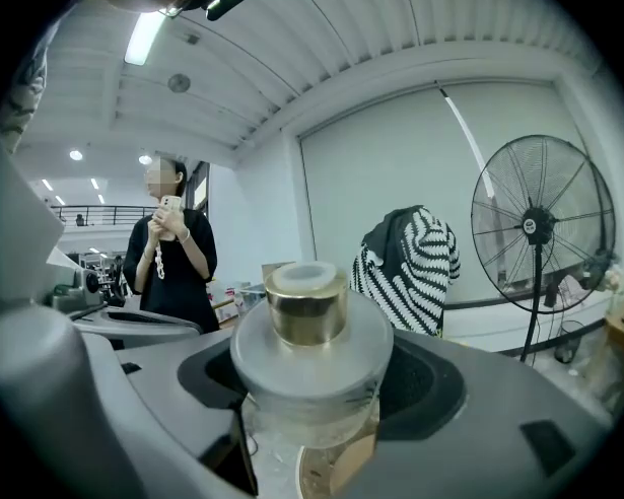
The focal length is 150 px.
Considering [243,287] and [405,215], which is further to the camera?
[243,287]

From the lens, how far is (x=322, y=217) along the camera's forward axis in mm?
1595

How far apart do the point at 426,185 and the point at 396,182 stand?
0.257 m

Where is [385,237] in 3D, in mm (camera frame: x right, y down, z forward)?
(371, -60, 728)

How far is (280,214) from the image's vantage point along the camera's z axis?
1.644 meters

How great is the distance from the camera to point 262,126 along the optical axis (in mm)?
1671

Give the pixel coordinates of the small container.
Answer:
(308, 343)

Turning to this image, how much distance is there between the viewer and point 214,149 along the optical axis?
1.787 metres

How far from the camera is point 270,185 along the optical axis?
5.645 ft

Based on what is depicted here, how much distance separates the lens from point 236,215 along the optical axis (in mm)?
2145

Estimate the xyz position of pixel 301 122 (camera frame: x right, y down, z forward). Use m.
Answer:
(-0.123, -1.490, 1.486)

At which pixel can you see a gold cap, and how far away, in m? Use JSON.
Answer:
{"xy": [306, 302], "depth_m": 0.053}

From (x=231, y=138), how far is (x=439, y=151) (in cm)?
251.8

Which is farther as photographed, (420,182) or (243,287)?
(243,287)

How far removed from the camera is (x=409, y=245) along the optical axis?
0.620 m

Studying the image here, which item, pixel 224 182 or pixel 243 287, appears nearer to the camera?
pixel 243 287

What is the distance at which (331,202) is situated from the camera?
1524 millimetres

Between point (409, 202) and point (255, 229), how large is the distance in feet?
5.703

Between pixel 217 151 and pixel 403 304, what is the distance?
2.775m
